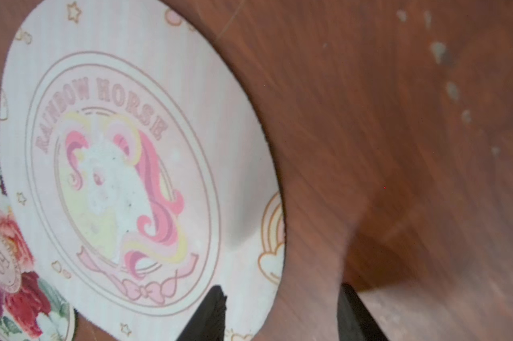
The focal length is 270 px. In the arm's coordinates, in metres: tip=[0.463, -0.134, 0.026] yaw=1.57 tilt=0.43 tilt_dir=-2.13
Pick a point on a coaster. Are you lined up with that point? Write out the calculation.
Coaster: pixel (27, 315)
Spot straight below the gripper: (295, 281)
Gap right in the image ~ -0.209 m
Gap up in the image ~ -0.089 m
Image right, in the arm's axes = (cos(yaw), sin(yaw)) = (cos(1.57), sin(1.57)) = (0.001, 1.000)
Image up, in the arm's axes = (-sin(yaw), cos(yaw)) = (-1.000, 0.001)
Move = gap right * image right + gap up * image up = -0.209 * (0.001, 1.000) + (-0.089) * (-1.000, 0.001) = (0.089, -0.209) m
Target = tip + move = (0.463, -0.134) + (0.089, -0.209) = (0.552, -0.343) m
Distance to move = sqrt(0.089**2 + (-0.209)**2) = 0.227 m
Lined up (within 0.02 m)? 0.227 >= 0.02, so no
